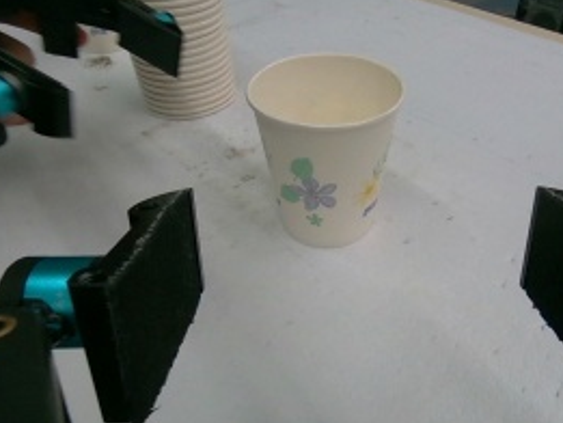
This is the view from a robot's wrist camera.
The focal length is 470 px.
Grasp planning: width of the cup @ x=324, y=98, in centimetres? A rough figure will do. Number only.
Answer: 6
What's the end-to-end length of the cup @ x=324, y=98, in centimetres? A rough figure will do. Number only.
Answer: 10
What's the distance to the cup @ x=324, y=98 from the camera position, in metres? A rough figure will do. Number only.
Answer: 0.25
